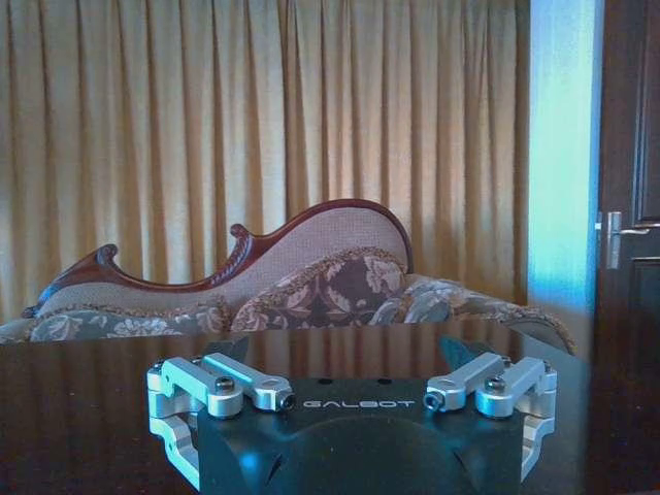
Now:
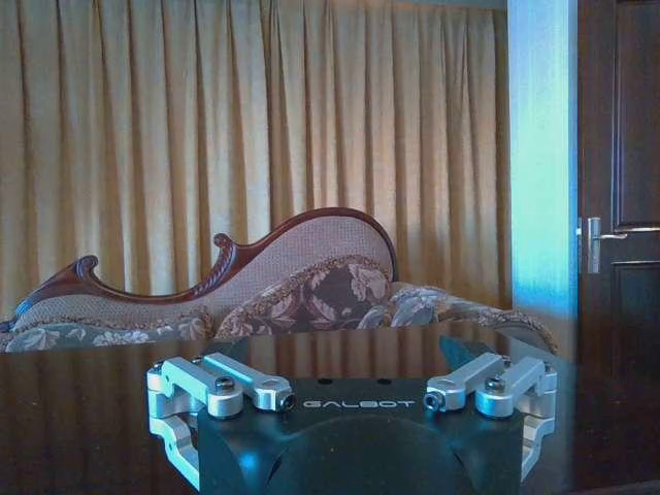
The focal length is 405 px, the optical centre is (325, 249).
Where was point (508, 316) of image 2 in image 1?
[525, 311]
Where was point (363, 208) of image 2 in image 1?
[379, 200]
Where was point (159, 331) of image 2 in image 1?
[177, 319]
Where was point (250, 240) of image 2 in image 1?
[265, 231]
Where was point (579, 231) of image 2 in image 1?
[598, 226]
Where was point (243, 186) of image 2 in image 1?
[259, 176]
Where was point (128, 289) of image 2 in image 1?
[146, 277]
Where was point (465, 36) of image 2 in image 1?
[485, 24]
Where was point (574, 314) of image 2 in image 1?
[591, 310]
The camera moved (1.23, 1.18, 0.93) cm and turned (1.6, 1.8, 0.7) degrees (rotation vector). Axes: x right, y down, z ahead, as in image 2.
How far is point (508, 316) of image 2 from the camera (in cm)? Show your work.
Match in image 1: (525, 311)
Lens distortion: small
With the camera's turn undone = (525, 311) rotated by (-1.6, -1.8, -0.7) degrees = (511, 319)
Shift in x = 511 - 508 = 3 px, too small to triangulate
Estimated depth ≈ 109.6 cm
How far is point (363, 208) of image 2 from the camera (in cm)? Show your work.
Match in image 1: (379, 200)
Lens distortion: small
With the camera's turn undone = (379, 200) rotated by (-1.6, -1.8, -0.7) degrees = (365, 211)
Shift in y = 211 - 208 = 3 px, too small to triangulate
Estimated depth ≈ 248.9 cm
